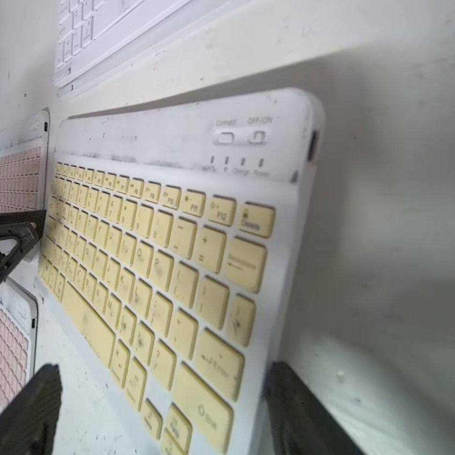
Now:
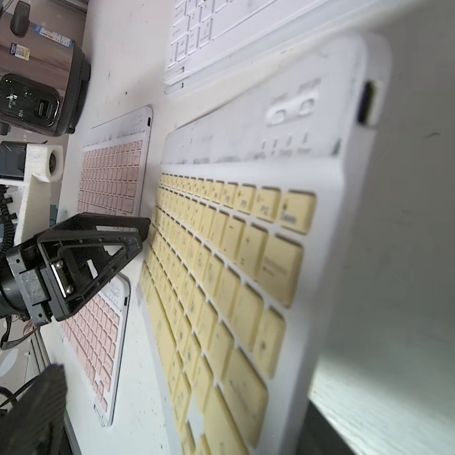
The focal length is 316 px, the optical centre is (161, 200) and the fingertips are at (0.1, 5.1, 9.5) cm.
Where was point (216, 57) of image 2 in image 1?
[98, 58]
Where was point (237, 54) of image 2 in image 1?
[117, 55]
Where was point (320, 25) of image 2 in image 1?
[183, 27]
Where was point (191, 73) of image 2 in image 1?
[78, 74]
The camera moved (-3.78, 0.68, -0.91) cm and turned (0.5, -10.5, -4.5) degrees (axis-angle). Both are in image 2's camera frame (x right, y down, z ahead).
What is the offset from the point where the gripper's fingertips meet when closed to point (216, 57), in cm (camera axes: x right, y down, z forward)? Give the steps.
In image 1: (98, 58)
Lens distortion: small
Corrected for the turn = (98, 58) rotated by (-0.5, 10.5, 4.5) degrees = (168, 61)
Shift in x = 168 - 216 = -48 px
Pixels from centre = 168 - 161 = 7 px
Depth = (focal length · move right - pixels from centre · move ahead) / shift = (316 · (-3.78) - 7 · (-0.91)) / (-48) = (-1194.48 - (-6.37)) / (-48) = -1188.11 / (-48) = 24.8 cm
Right of the camera ≈ 4.2 cm
Down from the camera ≈ -10.4 cm
Offset = (right, down, depth) - fingertips = (4.2, -10.4, 24.8) - (0.1, 5.1, 9.5) = (4.1, -15.5, 15.3) cm
If I closed now, would that point be between the fingertips? no
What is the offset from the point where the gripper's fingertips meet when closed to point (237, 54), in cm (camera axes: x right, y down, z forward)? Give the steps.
In image 1: (117, 55)
Lens distortion: small
Corrected for the turn = (117, 55) rotated by (-0.5, 10.5, 4.5) degrees = (186, 58)
Shift in x = 186 - 237 = -51 px
Pixels from centre = 186 - 161 = 25 px
Depth = (focal length · move right - pixels from centre · move ahead) / shift = (316 · (-3.78) - 25 · (-0.91)) / (-51) = (-1194.48 - (-22.75)) / (-51) = -1171.73 / (-51) = 23.0 cm
Right of the camera ≈ 5.5 cm
Down from the camera ≈ -9.9 cm
Offset = (right, down, depth) - fingertips = (5.5, -9.9, 23.0) - (0.1, 5.1, 9.5) = (5.4, -15.0, 13.5) cm
If I closed now, would that point be between the fingertips? no
